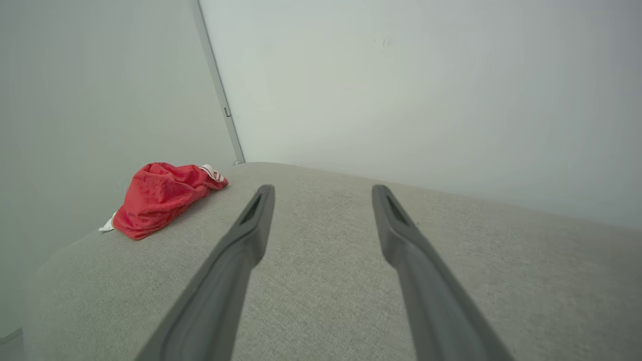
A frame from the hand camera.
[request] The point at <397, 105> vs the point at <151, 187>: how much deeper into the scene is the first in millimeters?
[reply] ~174 mm
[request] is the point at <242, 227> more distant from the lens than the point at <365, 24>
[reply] nope
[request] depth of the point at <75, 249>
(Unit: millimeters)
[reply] ~401 mm
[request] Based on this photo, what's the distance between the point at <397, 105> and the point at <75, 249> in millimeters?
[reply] ~694 mm
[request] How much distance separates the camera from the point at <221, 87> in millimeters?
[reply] ~932 mm
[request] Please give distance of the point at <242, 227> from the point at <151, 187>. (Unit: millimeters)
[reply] ~397 mm
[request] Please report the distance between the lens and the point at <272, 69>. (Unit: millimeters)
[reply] ~760 mm
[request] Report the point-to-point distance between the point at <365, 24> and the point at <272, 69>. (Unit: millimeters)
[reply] ~333 mm
